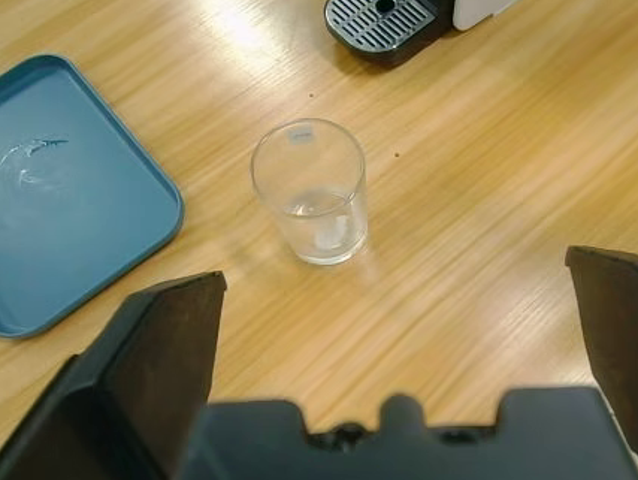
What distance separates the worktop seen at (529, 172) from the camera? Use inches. ~14.2in
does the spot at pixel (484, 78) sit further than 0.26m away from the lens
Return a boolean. true
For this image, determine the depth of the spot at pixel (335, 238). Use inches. ~12.7in
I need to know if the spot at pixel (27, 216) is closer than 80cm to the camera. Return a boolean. true
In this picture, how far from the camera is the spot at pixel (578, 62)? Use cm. ~40.1cm
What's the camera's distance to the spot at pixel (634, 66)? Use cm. ~39.1cm
